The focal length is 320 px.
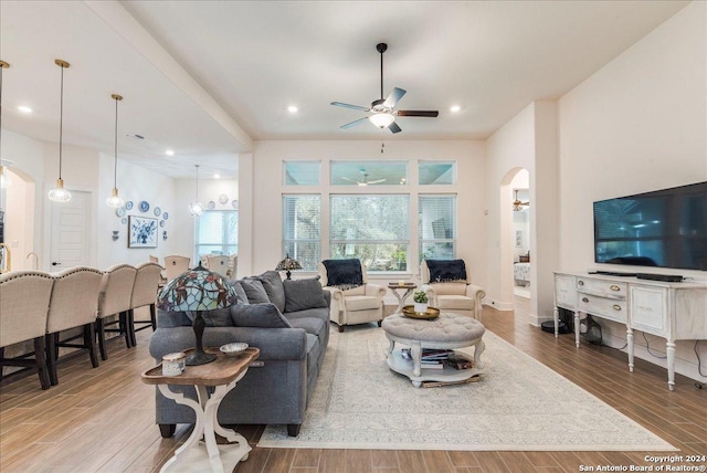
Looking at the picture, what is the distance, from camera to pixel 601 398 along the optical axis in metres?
2.54

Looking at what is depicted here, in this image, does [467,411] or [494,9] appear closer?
[467,411]

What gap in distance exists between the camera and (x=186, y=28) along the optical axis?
10.2 ft

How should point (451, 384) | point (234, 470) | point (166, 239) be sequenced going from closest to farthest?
point (234, 470), point (451, 384), point (166, 239)

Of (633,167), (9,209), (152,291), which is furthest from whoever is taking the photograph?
(9,209)

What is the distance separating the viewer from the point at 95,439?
2084 millimetres

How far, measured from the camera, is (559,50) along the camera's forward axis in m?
3.53

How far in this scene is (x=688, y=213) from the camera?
285cm

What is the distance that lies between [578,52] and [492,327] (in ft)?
11.9

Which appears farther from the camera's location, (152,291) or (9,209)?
(9,209)

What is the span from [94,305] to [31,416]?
1186mm

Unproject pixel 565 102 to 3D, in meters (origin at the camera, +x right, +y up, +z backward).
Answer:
(3.06, 1.94, -4.63)

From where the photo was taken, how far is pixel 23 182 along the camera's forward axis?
222 inches

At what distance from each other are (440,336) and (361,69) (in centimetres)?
314

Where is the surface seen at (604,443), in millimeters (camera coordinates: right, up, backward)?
(1553, -1280, -1978)

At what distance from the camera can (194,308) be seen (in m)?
1.63

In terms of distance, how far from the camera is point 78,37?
9.27ft

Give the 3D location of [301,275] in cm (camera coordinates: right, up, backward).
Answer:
(-106, -79, -645)

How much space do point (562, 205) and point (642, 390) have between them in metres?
2.76

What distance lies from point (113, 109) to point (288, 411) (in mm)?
4690

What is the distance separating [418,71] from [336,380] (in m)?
3.62

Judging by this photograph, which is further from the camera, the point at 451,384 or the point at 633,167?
the point at 633,167

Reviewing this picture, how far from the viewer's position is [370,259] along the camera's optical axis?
6539 mm
